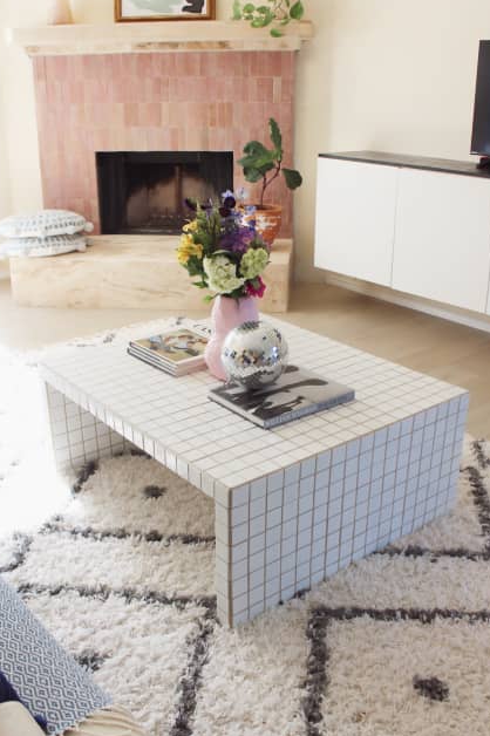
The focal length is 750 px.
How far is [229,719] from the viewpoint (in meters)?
1.43

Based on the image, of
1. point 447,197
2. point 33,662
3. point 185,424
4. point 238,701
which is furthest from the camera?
point 447,197

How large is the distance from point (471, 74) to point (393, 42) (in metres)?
0.51

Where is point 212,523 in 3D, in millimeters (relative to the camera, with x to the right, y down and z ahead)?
(-87, 418, 2025)

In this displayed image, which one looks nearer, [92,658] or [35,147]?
[92,658]

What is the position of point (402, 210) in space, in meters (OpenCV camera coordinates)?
(0.74, -0.74, 3.50)

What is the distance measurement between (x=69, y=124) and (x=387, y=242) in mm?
2039

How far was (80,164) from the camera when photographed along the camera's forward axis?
443 cm

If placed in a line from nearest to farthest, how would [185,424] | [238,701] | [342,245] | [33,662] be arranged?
[33,662] → [238,701] → [185,424] → [342,245]

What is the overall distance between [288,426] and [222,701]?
618 mm

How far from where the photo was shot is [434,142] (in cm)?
368

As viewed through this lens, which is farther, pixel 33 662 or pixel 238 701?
pixel 238 701

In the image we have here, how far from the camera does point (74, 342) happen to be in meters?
3.42

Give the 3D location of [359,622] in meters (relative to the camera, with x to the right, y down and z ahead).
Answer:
(0.26, 0.57, 1.68)

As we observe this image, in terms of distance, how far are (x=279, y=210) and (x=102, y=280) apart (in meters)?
1.02

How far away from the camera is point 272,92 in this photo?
4121mm

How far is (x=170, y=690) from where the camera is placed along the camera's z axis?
1493 millimetres

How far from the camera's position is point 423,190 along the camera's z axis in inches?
133

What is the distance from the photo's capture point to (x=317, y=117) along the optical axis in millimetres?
4186

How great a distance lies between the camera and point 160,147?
171 inches

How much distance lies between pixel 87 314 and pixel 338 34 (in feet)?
6.63

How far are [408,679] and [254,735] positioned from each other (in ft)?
1.13

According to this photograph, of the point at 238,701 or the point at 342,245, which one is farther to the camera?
the point at 342,245
